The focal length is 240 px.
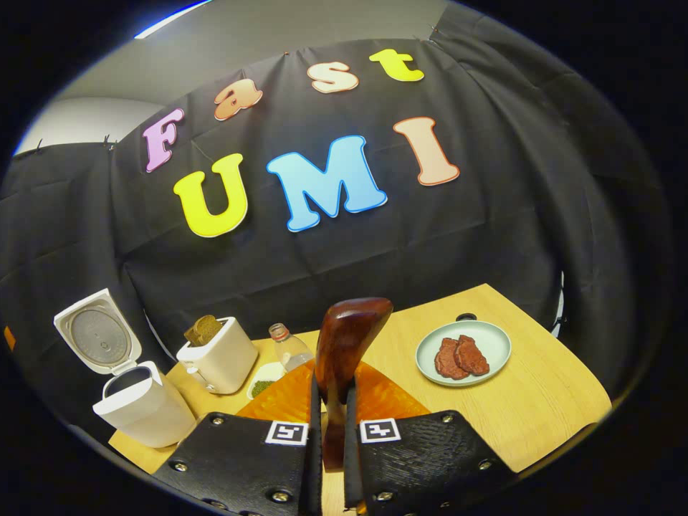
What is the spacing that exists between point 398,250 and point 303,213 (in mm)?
345

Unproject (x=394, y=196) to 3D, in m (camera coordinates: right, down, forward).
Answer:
(0.166, -0.228, 0.714)

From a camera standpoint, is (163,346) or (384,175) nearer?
(384,175)

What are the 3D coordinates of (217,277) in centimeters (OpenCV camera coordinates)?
(-50.4, 8.8, 82.0)

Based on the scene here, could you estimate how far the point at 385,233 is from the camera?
2.436ft

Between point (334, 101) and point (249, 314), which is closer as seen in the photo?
point (334, 101)

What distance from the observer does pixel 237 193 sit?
0.75 meters

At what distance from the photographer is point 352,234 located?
753 millimetres

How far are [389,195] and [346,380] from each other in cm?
70.2

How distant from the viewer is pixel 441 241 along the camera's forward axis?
726mm

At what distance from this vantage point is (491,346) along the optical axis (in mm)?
372

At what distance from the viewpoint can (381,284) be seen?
0.78 meters

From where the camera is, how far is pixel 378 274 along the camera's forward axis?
2.539 feet

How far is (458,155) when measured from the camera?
0.66m

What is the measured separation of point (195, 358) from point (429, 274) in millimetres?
758

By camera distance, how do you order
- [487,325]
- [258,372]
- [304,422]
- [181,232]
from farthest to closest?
[181,232]
[258,372]
[487,325]
[304,422]

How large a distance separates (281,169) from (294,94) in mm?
383

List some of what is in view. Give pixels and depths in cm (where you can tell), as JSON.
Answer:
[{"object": "table", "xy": [551, 401]}, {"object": "cooker", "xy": [139, 401]}, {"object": "wooden spoon", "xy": [347, 350], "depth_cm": 9.0}]
